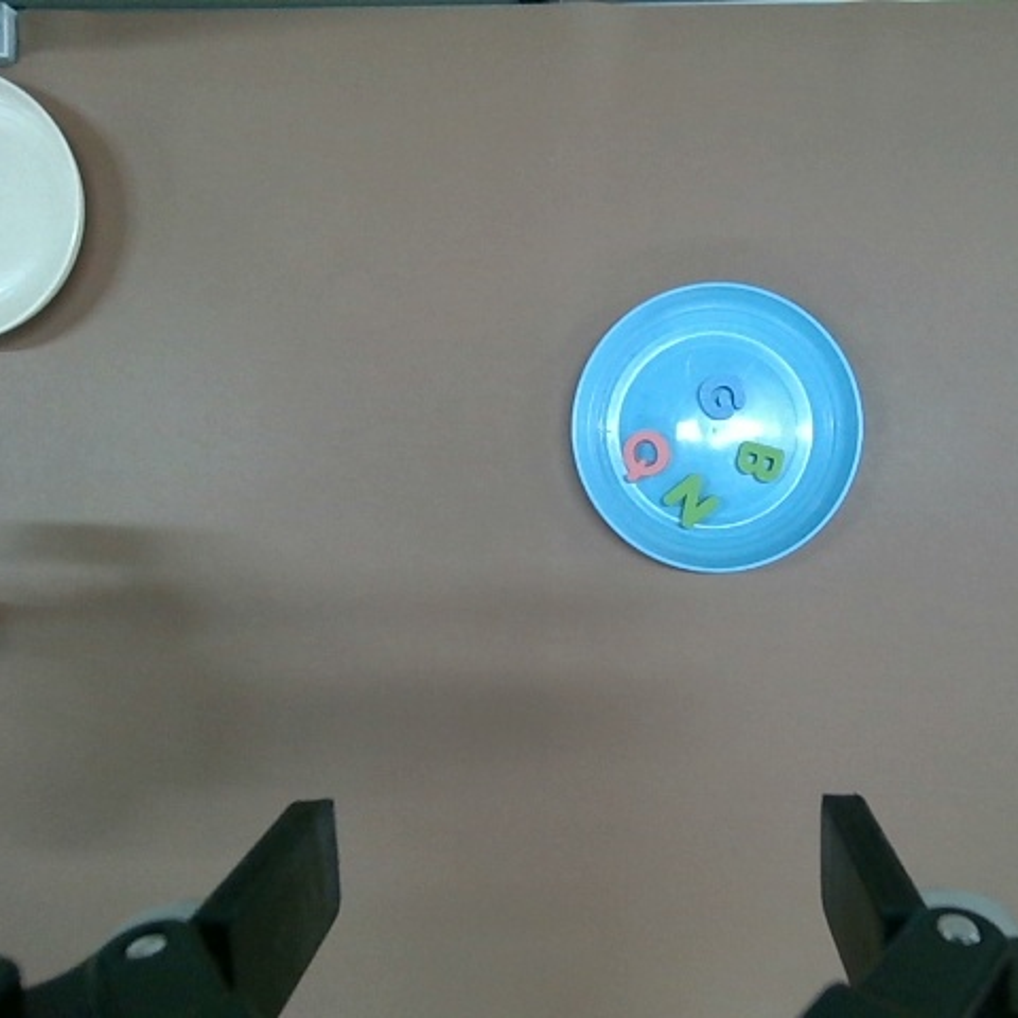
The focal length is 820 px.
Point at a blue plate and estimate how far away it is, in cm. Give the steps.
Position in the image: (715, 414)
Edge pixels: (573, 427), (862, 427)
Span in pixels = 862 − 573 = 289 px
True span ≈ 19.8 cm
Distance = focal length × true span / span in pixels = 820 × 19.8 / 289 = 56.2 cm
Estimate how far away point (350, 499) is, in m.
0.600
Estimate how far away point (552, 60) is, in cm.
58.9
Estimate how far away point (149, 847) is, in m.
0.610
